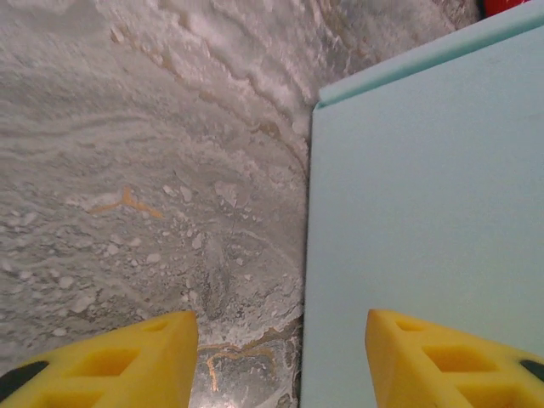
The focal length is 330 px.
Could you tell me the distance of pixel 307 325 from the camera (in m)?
0.134

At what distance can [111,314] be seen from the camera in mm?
99

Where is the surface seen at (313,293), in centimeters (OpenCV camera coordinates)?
(1.5, 3.6, 13.4)

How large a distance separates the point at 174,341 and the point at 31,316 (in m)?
0.043

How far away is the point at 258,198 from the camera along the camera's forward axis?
13.2 cm

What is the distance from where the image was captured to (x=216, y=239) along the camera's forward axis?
0.120 m

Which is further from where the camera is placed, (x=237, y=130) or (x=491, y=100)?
(x=237, y=130)

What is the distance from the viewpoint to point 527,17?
0.310 feet

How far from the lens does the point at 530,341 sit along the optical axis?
8.0cm

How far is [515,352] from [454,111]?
7.0 centimetres

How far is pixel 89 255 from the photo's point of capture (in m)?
0.097

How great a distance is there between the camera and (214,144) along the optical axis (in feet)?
0.405

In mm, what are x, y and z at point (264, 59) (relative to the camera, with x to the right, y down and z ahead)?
(-5, -61, 140)

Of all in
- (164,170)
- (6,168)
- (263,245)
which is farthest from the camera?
(263,245)

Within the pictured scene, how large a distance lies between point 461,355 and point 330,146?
91mm

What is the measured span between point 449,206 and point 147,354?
0.294ft

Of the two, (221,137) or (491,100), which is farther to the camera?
(221,137)

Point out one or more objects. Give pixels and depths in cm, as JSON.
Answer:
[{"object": "flat box panel", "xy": [425, 212], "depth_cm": 10.5}]
